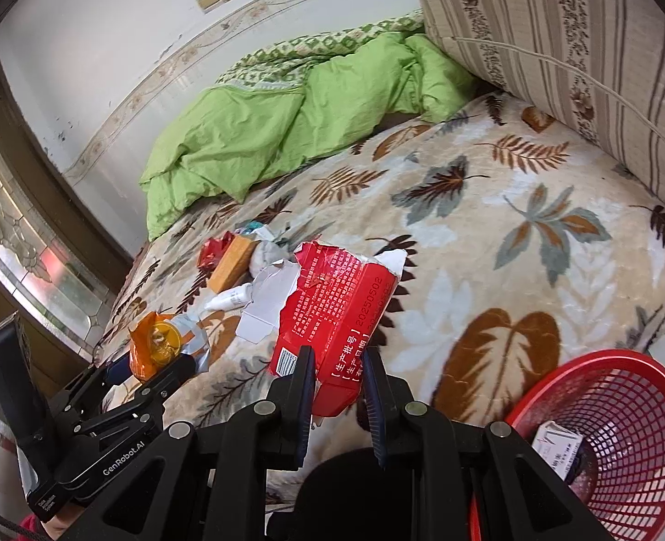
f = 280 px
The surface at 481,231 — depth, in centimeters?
~29.4 cm

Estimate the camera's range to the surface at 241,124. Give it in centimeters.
~65.5 cm

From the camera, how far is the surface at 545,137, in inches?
~14.4 in

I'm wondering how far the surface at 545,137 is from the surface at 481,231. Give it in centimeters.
~30.5 cm

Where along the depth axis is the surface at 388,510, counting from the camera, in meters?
~0.149 m

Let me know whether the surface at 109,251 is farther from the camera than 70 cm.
yes

